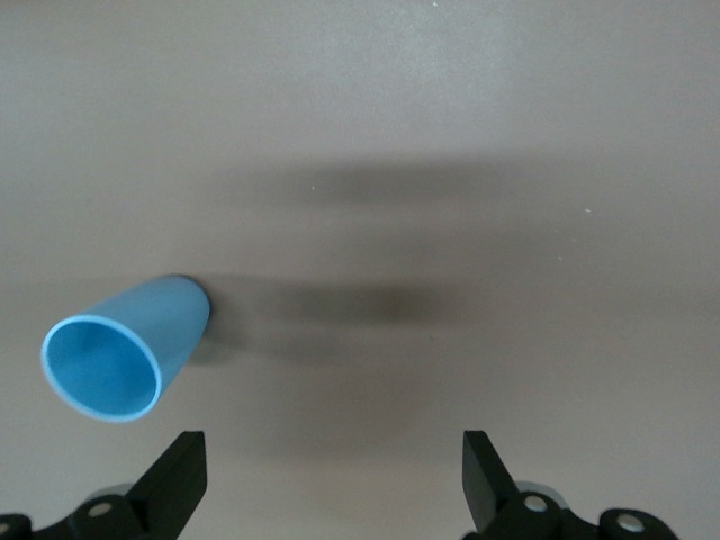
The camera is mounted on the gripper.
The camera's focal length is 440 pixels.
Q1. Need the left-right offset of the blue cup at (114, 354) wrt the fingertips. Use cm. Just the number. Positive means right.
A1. -18.2

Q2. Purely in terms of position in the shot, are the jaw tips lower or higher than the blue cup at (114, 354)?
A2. lower

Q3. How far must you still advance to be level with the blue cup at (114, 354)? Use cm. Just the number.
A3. 16.9

